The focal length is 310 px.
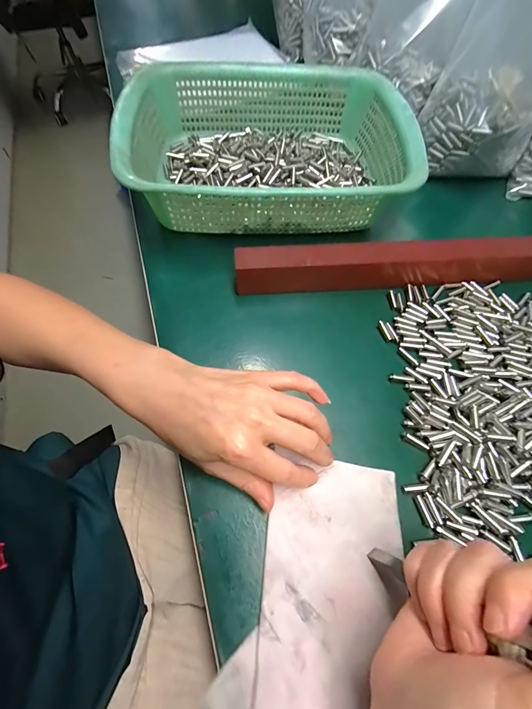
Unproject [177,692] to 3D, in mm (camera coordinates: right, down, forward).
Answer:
(-91, 348, 317)

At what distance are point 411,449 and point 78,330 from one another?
0.270m

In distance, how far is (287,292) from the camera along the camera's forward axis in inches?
12.08

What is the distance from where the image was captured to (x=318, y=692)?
172 mm

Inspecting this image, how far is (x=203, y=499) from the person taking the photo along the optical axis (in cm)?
22.0

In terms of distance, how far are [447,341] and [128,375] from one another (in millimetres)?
271

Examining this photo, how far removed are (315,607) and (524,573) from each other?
0.119 metres

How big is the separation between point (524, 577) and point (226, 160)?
0.408 metres

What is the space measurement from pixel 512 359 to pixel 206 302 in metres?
0.285

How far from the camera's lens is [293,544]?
207mm

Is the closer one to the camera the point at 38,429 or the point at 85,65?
the point at 38,429

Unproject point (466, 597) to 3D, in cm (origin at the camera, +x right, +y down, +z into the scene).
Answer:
(8.8, 10.6, 13.5)

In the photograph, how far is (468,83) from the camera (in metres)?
0.339

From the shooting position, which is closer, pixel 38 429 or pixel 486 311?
pixel 486 311

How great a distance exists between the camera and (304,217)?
313 millimetres

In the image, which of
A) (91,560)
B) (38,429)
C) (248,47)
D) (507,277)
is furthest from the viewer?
(248,47)

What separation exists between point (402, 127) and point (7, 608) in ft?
1.686

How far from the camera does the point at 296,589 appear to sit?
19.5 cm

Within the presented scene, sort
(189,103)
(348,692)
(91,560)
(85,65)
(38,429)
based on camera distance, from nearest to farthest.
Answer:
1. (348,692)
2. (91,560)
3. (189,103)
4. (38,429)
5. (85,65)

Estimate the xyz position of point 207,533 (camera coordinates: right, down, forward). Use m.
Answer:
(-0.040, 0.122, 0.210)

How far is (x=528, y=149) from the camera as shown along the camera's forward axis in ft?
1.236

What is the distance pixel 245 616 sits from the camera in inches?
7.48
